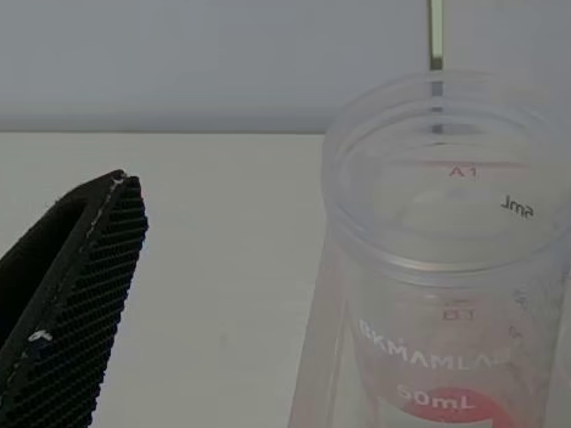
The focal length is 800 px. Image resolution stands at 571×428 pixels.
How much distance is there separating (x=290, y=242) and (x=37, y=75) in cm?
12.0

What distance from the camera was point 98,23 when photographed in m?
0.282

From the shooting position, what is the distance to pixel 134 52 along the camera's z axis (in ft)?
0.944

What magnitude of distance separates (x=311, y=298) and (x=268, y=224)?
0.119 ft

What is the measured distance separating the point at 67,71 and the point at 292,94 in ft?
0.271

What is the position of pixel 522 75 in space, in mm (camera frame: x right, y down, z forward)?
(82, -47, 265)

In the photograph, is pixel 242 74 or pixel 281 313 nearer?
pixel 281 313

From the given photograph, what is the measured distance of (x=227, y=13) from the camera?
270 millimetres

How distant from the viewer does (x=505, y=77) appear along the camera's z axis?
266 millimetres

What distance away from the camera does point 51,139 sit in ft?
1.024

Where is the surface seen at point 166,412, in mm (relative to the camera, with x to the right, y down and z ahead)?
(-31, 53, 216)

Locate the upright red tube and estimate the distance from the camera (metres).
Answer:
(454,334), 0.092 metres

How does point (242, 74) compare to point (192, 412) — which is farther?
point (242, 74)

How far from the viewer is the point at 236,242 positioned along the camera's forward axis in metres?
0.257

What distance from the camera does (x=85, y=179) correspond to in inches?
11.45

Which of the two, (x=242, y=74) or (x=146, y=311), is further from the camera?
(x=242, y=74)

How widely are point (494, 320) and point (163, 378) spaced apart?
5.81 inches

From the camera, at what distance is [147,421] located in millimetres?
215
